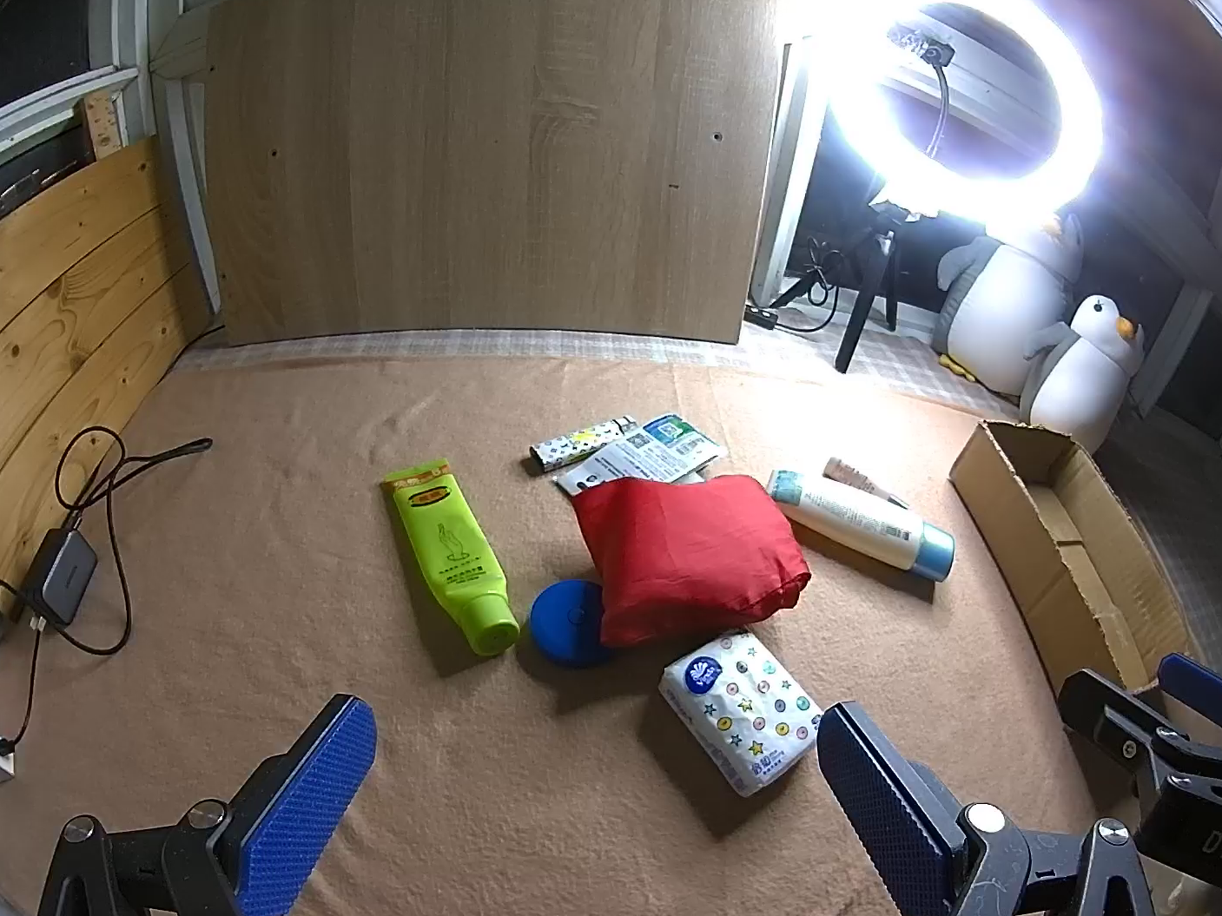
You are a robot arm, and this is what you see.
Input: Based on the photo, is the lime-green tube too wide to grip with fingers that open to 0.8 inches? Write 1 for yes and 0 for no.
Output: 1
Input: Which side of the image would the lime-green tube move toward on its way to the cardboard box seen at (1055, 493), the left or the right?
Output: right
